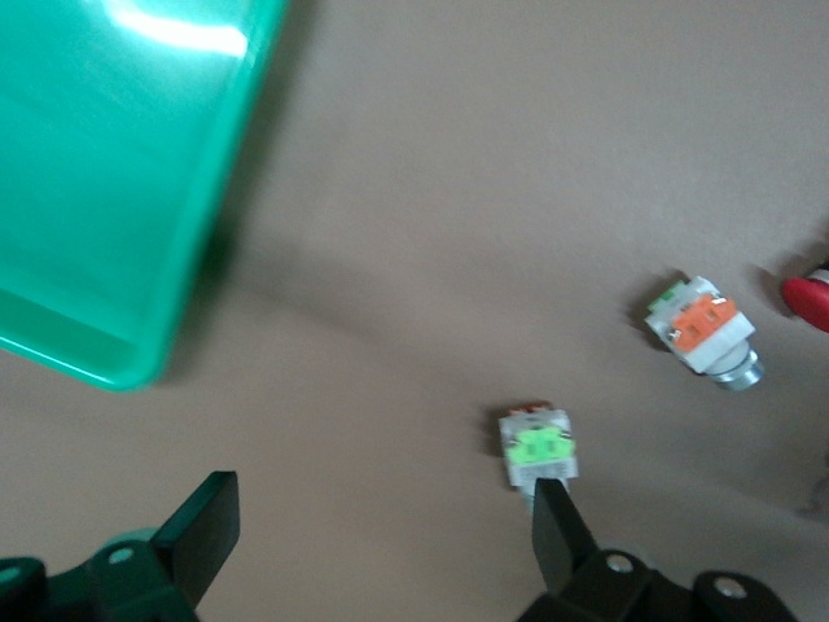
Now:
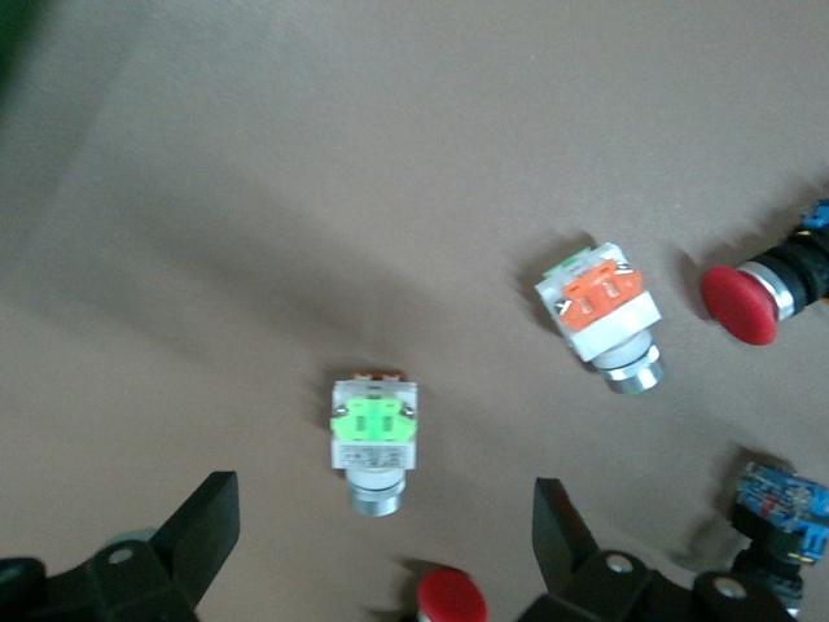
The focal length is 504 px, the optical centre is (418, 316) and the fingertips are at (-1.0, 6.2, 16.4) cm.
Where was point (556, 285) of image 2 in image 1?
[664, 319]
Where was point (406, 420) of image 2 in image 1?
[564, 441]
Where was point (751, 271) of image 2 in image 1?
[823, 278]
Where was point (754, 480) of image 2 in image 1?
out of view
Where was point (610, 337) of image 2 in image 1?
[716, 351]
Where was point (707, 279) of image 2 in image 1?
[787, 287]
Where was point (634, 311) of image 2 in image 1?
[732, 329]
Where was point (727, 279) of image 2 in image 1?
[805, 288]
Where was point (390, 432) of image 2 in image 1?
[553, 452]
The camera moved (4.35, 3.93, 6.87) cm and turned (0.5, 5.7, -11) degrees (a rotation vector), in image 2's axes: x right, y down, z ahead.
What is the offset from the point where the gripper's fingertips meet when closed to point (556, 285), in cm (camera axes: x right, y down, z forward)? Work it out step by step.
Match in image 1: (664, 319)
Lens distortion: small
Corrected for the turn = (664, 319) rotated by (-0.5, -5.7, 11) degrees = (600, 363)
Disparity in y = 363 - 285 = 78 px
Pixels from centre = 363 - 316 = 47 px
Depth = (focal length * move down - pixels from centre * move ahead) / disparity = (504 * 3.93 - 47 * 6.87) / 78 = (1980.72 - 322.89) / 78 = 1657.83 / 78 = 21.3 cm
Right of the camera = (x - centre x) * depth / focal length = (556 - 418) * 21.3 / 504 = 5.8 cm
Down from the camera = (y - centre y) * depth / focal length = (285 - 316) * 21.3 / 504 = -1.3 cm
Offset = (right, down, depth) - fingertips = (5.8, -1.3, 21.3) - (-1.0, 6.2, 16.4) = (6.8, -7.5, 4.9) cm
Would the fingertips close on that exact spot? no
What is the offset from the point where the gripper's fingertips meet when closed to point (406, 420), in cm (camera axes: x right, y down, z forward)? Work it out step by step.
Match in image 1: (564, 441)
Lens distortion: small
Corrected for the turn = (564, 441) rotated by (-0.5, -5.7, 11) degrees = (485, 463)
Disparity in x = 485 - 406 = 79 px
Pixels from centre = 485 - 418 = 67 px
Depth = (focal length * move right - pixels from centre * move ahead) / disparity = (504 * 4.35 - 67 * 6.87) / 79 = (2192.4 - 460.29) / 79 = 1732.11 / 79 = 21.9 cm
Right of the camera = (x - centre x) * depth / focal length = (406 - 418) * 21.9 / 504 = -0.5 cm
Down from the camera = (y - centre y) * depth / focal length = (420 - 316) * 21.9 / 504 = 4.5 cm
Offset = (right, down, depth) - fingertips = (-0.5, 4.5, 21.9) - (-1.0, 6.2, 16.4) = (0.5, -1.7, 5.5) cm
Would the fingertips close on that exact spot? no
